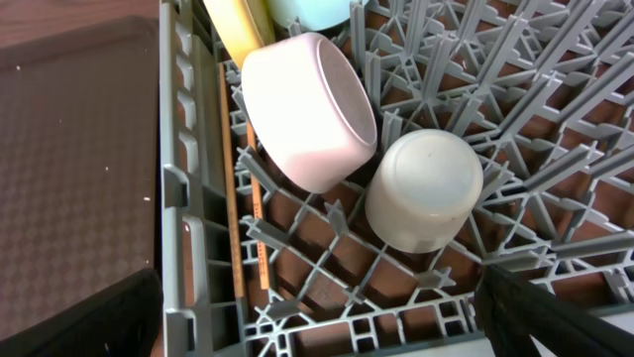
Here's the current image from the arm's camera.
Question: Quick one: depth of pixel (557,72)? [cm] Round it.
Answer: 29cm

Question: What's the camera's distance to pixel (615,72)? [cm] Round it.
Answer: 23cm

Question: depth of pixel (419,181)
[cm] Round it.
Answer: 18cm

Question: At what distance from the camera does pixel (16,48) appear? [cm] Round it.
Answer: 42cm

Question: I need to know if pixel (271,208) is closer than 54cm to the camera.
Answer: yes

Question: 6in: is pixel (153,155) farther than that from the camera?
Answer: yes

